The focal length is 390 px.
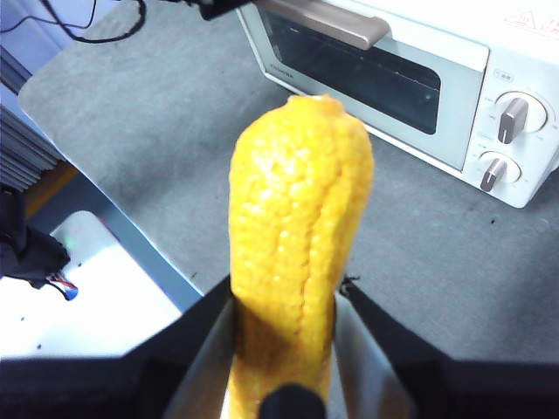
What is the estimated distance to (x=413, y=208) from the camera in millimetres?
439

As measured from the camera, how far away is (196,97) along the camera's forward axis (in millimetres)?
604

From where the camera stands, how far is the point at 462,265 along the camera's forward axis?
1.313ft

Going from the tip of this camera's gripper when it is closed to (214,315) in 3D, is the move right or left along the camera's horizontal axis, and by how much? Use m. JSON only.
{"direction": "left", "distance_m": 0.018}

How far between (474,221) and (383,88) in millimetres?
171

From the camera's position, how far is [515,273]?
0.385m

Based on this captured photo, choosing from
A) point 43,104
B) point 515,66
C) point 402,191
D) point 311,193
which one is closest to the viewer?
point 311,193

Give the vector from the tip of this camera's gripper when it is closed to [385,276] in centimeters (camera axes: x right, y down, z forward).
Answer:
(10.4, 4.6, 28.0)

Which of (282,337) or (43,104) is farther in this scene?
(43,104)

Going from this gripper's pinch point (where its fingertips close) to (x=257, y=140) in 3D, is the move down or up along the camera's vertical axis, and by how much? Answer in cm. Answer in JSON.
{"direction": "up", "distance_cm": 4.2}

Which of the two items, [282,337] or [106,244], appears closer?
[282,337]

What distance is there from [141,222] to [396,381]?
0.492 metres

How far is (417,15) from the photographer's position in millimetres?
284

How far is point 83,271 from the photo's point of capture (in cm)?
51.1

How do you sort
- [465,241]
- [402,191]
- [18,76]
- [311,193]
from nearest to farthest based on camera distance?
[311,193] < [465,241] < [402,191] < [18,76]

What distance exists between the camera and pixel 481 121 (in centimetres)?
32.2

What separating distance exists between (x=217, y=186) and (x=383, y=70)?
0.844 feet

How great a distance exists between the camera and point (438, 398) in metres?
0.061

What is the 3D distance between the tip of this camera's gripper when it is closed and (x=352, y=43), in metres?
0.239

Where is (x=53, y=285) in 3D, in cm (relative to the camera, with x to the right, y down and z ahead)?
(-29.4, 9.7, 50.0)

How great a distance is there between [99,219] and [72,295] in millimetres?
105

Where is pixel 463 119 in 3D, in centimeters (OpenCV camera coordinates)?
(15.0, -7.6, 33.6)

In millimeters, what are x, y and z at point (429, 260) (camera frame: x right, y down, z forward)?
(148, 55, 410)

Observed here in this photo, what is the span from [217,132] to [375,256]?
0.285m

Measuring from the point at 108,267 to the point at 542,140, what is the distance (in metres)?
0.483

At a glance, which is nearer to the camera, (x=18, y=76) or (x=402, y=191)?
(x=402, y=191)

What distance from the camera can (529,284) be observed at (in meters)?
0.378
